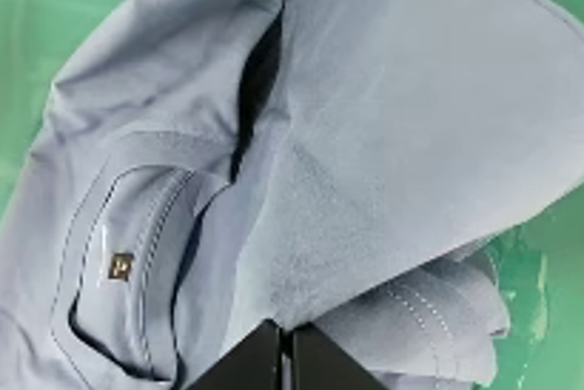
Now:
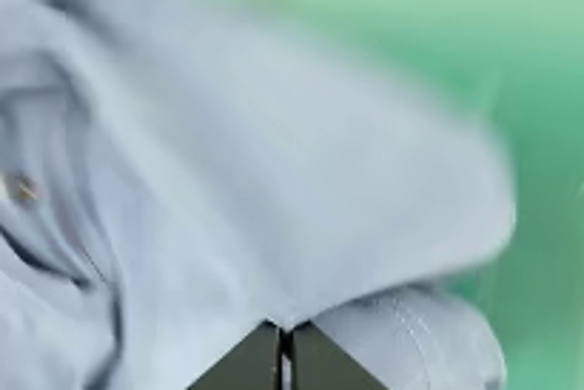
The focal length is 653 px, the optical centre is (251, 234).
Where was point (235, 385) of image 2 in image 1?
on the gripper
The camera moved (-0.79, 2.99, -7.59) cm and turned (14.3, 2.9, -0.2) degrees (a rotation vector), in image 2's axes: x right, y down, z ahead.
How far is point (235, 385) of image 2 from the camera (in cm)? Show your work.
Match in image 1: it moves with the camera, so can't triangulate
Depth ≈ 12.4 cm
